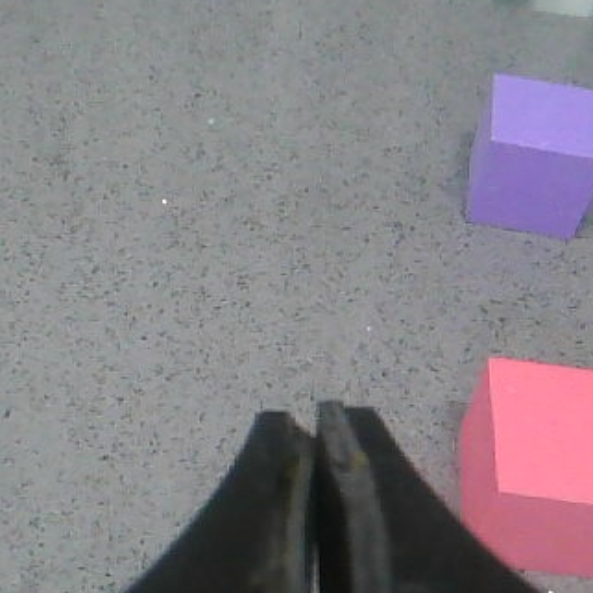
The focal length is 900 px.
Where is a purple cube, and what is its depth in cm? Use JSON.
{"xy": [542, 143], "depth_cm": 46.6}
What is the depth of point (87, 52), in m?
0.580
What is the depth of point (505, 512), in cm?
33.8
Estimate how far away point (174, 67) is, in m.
0.578
